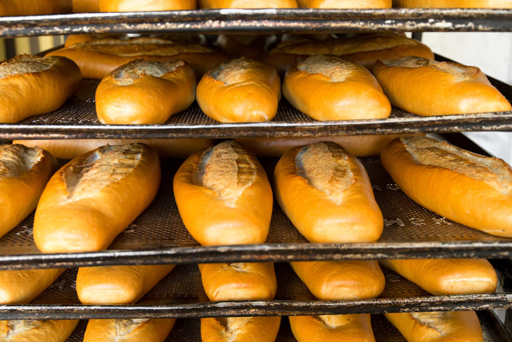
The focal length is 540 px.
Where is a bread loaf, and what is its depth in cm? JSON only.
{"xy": [132, 49], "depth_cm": 80.1}
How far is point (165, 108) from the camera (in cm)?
62.3
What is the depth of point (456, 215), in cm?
63.0
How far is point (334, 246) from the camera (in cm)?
58.7
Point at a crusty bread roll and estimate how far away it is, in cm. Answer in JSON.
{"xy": [94, 143], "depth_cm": 78.6}
